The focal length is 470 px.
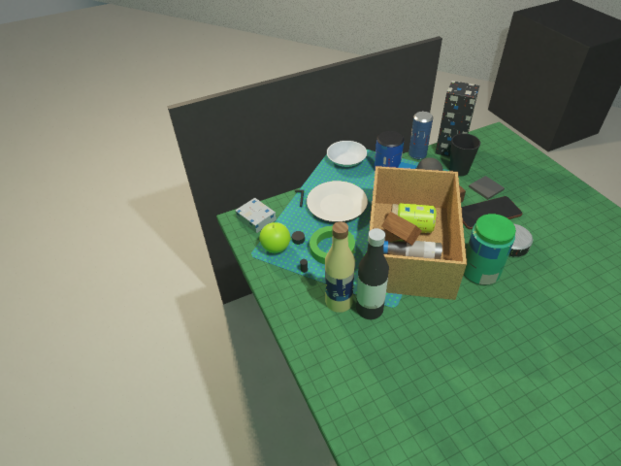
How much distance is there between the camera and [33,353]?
1937 mm

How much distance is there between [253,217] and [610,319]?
833 millimetres

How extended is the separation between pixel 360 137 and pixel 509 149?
563 mm

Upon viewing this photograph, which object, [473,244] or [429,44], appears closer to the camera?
[473,244]

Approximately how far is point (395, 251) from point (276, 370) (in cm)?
95.3

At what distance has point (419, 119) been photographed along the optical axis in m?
1.306

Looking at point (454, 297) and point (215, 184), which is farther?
point (215, 184)

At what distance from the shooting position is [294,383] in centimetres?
180.6

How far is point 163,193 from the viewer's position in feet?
8.586

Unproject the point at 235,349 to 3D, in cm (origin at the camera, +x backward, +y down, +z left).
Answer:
(-192.1, 47.0, 30.5)

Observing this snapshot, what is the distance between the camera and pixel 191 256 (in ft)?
7.485

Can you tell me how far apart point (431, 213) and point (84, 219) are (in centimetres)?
200.2

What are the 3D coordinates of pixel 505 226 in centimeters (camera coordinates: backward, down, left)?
(-99.0, -1.3, -40.7)

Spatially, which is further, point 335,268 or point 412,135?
point 412,135

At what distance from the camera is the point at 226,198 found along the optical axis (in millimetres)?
1698

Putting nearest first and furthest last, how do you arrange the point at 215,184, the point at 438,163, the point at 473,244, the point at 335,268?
the point at 335,268
the point at 473,244
the point at 438,163
the point at 215,184

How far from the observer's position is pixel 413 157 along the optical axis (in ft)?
4.574

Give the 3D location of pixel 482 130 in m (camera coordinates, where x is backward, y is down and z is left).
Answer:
(-1.491, -0.322, -0.542)

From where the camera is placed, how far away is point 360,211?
4.017 feet

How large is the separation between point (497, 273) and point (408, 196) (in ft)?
1.009

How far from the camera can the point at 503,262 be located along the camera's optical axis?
101.7cm

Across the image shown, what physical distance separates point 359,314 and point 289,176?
856mm

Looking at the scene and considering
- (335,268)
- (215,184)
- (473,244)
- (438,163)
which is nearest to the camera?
(335,268)
